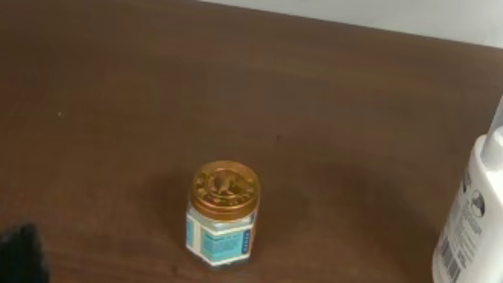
1. If you push the bottle at <497, 207> toward the centre of the photo, on which side of it are you, right or left?
Right.
2. With x increasing rightward in the image, would sorting the list [the bottle at <497, 207>, the jar] by ascending x leave it unchanged?
No.
